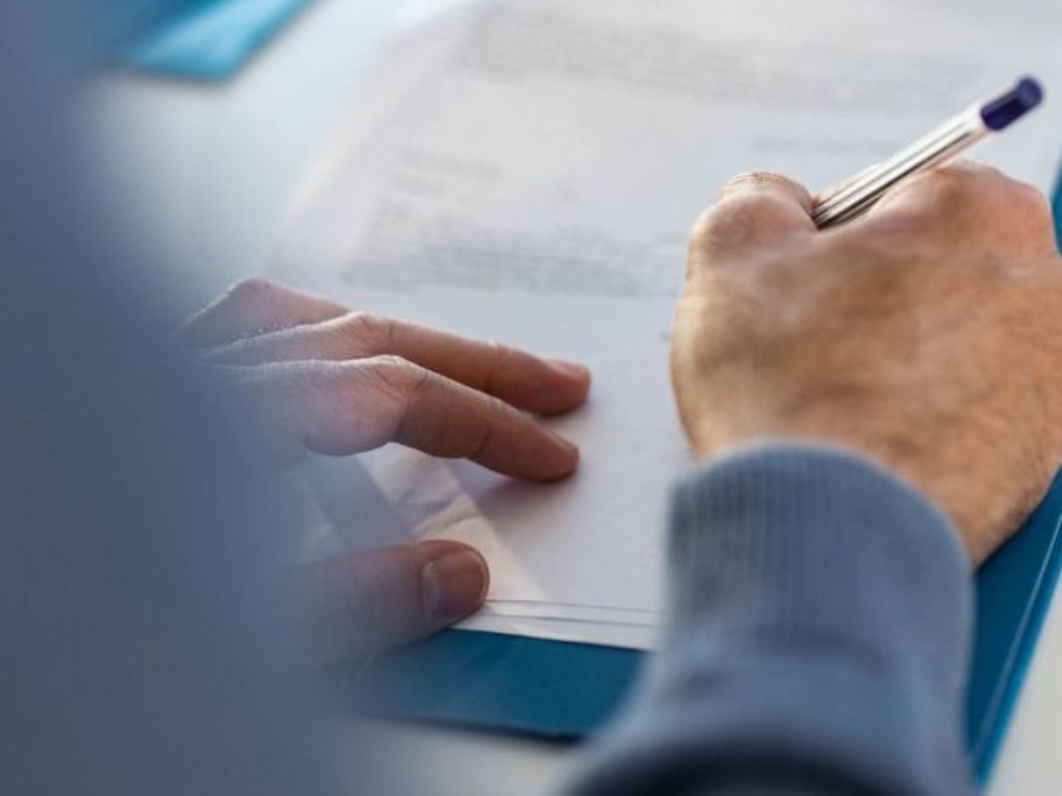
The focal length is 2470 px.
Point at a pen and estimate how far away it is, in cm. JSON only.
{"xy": [925, 153], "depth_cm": 59.5}
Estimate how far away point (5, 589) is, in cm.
42.2
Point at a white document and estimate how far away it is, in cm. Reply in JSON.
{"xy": [613, 188], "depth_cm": 72.6}
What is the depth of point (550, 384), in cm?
63.6
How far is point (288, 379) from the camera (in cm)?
59.7
